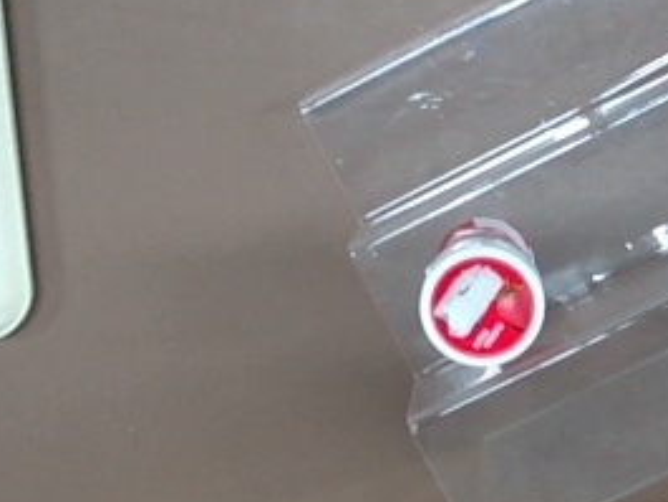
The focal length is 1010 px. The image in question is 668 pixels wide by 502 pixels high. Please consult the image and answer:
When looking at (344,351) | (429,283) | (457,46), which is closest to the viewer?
(429,283)

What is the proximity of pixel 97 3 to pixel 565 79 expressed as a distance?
26.5 cm

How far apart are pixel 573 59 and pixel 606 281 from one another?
12.9 cm

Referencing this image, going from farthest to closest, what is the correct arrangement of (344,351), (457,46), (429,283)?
(344,351) > (457,46) > (429,283)

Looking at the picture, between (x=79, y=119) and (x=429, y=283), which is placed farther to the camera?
(x=79, y=119)

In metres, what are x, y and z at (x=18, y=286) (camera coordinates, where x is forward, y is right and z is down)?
(0.623, -0.180, 0.020)

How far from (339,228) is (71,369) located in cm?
18.3

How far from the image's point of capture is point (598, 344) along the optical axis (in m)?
0.569

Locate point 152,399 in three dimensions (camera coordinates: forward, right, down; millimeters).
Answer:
(629, -106, 89)

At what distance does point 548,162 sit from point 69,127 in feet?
0.897

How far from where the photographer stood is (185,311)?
61.4cm

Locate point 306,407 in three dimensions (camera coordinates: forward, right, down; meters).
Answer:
(0.615, -0.016, 0.094)

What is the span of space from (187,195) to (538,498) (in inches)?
10.32

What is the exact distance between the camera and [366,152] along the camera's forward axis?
1.877ft

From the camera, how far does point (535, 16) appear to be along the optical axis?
21.23 inches

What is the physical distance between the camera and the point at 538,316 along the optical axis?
0.409 m

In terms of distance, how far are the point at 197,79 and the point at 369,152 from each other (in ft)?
0.345

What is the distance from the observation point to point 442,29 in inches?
21.68

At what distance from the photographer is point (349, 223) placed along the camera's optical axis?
583 millimetres

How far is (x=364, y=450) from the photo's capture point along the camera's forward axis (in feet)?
2.015

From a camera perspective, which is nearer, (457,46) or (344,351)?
(457,46)

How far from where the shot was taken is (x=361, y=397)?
608mm
